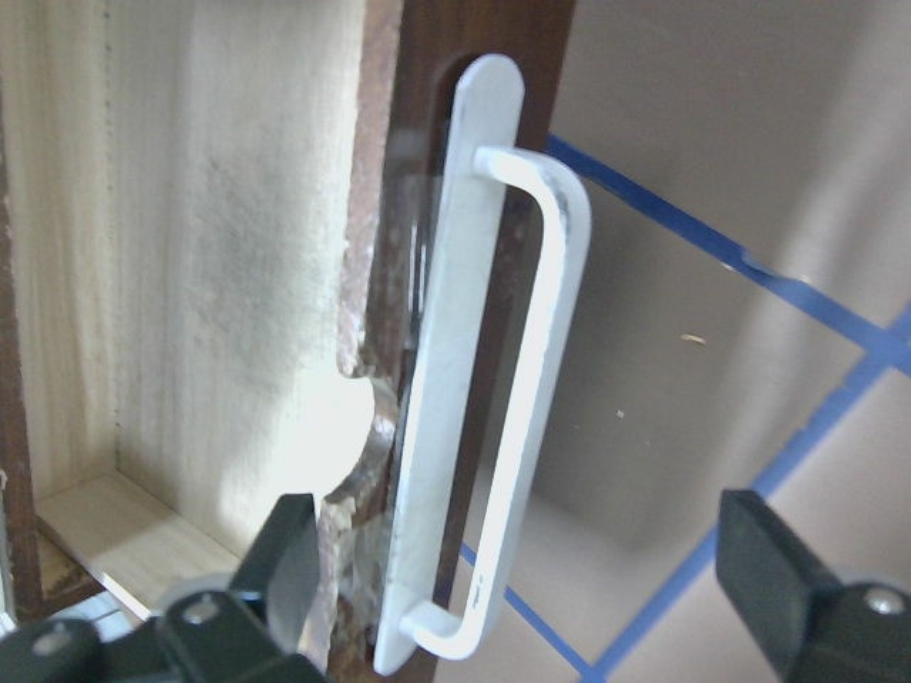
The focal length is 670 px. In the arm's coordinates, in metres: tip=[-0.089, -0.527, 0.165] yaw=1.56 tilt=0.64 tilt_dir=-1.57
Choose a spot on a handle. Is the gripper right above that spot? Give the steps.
Handle: pixel (481, 160)
Going straight down, the gripper lands at: (729, 361)
Error right in the picture ≈ -0.017 m
Error up in the picture ≈ 0.080 m
Picture right, in the arm's axes = (cos(yaw), sin(yaw)) = (cos(1.56), sin(1.56)) = (0.011, 1.000)
Picture up, in the arm's axes = (-sin(yaw), cos(yaw)) = (-1.000, 0.011)
Move = error right · picture right + error up · picture up = -0.017 · (0.011, 1.000) + 0.080 · (-1.000, 0.011) = (-0.080, -0.016) m
Target = tip + move = (-0.089, -0.527) + (-0.080, -0.016) = (-0.169, -0.543) m
Length of the move = √((-0.080)² + (-0.016)²) = 0.082 m
Lined up (within 0.02 m)? 0.082 ≥ 0.02, so no
